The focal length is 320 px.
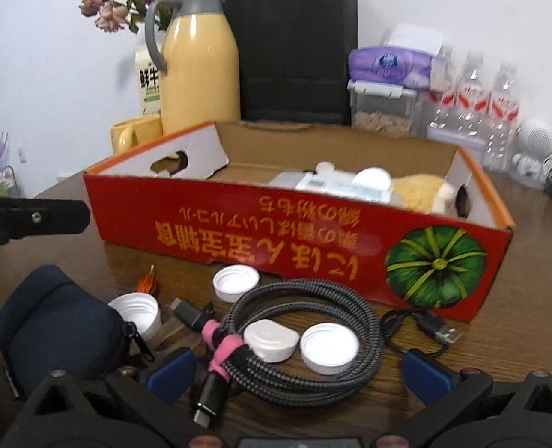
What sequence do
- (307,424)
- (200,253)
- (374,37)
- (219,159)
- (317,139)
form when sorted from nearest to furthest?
(307,424) → (200,253) → (317,139) → (219,159) → (374,37)

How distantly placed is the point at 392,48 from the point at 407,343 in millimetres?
458

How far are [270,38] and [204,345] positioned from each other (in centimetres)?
54.9

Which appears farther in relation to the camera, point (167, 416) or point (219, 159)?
point (219, 159)

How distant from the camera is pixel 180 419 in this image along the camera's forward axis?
60 millimetres

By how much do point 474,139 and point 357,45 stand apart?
272 millimetres

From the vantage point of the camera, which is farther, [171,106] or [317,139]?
[171,106]

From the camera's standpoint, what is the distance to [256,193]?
188 mm

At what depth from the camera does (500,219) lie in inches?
6.07

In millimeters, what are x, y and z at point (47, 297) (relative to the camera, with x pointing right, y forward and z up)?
(-134, 147, -36)

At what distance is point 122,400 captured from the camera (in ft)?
0.216

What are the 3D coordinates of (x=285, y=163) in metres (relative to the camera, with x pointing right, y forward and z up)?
(0.012, 0.425, 0.082)

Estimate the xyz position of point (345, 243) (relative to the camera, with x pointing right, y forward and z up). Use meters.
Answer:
(0.040, 0.182, -0.011)

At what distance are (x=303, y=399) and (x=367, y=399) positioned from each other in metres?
0.036

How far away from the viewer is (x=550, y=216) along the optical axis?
342mm

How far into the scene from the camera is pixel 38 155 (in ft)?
3.876

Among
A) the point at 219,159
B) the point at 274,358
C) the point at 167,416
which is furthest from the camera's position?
the point at 219,159

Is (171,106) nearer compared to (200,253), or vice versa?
(200,253)

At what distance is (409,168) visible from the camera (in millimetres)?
360

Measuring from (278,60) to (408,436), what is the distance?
0.597m

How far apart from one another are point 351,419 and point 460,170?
27.2 centimetres

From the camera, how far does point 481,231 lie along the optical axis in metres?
0.144

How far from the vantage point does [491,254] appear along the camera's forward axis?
5.77 inches
